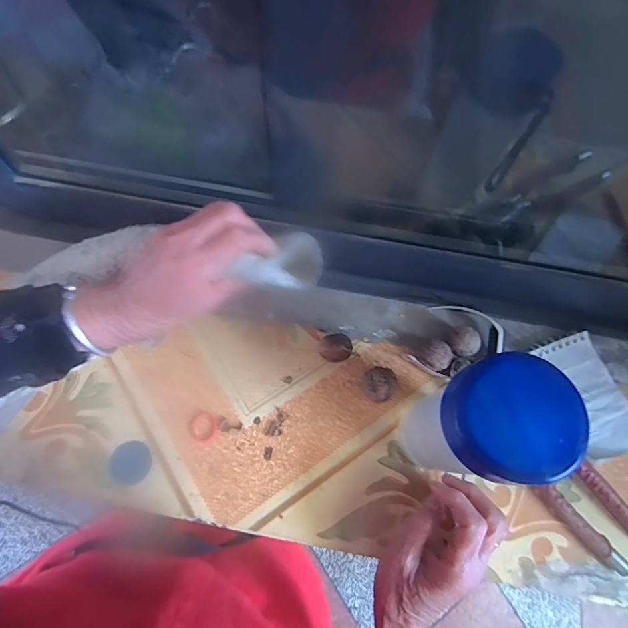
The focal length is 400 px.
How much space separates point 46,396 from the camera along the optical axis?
0.41 m

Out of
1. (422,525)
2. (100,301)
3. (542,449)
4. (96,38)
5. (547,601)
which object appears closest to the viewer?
(542,449)

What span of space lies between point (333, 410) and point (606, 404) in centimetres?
28.7

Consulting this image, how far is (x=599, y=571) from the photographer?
1.227 ft

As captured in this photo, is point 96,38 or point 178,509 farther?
point 96,38

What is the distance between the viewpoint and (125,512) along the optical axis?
374mm

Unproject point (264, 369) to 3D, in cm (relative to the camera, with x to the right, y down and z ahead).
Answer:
(-5.2, 5.8, 42.3)

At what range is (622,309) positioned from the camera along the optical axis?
404 mm

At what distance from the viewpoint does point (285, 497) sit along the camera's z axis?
0.39 metres

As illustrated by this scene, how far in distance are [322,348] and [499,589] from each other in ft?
4.45

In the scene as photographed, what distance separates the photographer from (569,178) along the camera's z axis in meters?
0.54

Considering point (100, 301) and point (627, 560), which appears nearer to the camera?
point (100, 301)

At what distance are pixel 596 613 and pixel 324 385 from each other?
1.61 meters

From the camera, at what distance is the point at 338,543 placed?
1.224 feet

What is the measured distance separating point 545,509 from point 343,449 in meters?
0.21

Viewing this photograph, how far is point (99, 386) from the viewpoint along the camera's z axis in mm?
414

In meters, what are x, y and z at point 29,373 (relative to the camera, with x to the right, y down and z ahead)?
(-0.197, 0.041, 0.279)

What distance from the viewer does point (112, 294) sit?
29.8 centimetres

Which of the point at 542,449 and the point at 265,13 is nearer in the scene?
the point at 542,449

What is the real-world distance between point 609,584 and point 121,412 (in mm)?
490

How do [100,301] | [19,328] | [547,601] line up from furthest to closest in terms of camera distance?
[547,601]
[100,301]
[19,328]

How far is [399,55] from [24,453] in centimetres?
72.5

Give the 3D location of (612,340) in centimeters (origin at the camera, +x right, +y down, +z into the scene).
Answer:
(33.9, 3.1, 45.7)
